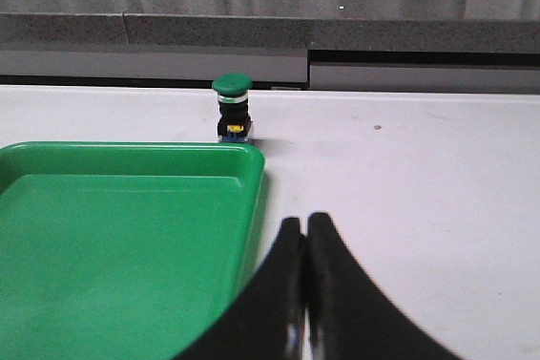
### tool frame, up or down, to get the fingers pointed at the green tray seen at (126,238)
down

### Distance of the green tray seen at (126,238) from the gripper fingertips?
29.7 cm

